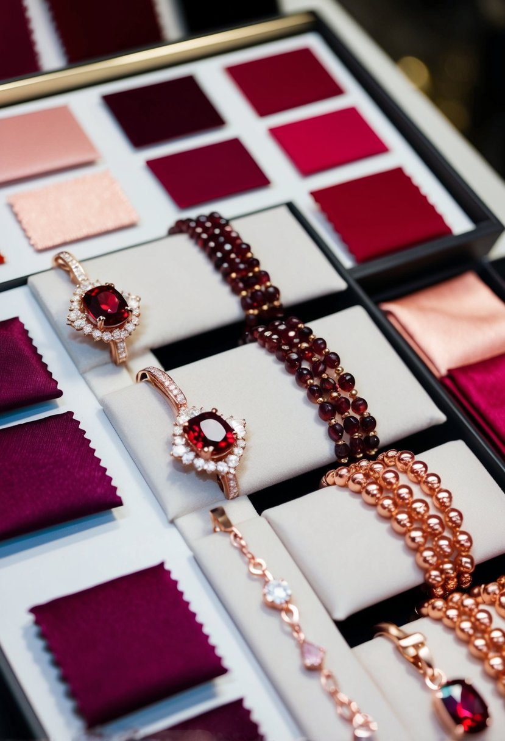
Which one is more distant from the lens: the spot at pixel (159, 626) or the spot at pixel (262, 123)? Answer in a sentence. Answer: When the spot at pixel (159, 626) and the spot at pixel (262, 123) are compared by camera distance, the farther is the spot at pixel (262, 123).
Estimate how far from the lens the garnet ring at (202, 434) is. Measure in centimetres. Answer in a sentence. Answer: Judging by eye, the garnet ring at (202, 434) is 23.9 cm from the camera.
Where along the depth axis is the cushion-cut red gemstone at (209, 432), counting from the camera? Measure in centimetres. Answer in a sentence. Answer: The depth at the cushion-cut red gemstone at (209, 432) is 24.0 cm.
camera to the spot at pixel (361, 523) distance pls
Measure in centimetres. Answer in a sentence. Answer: The camera sees the spot at pixel (361, 523) at a depth of 24.2 cm.
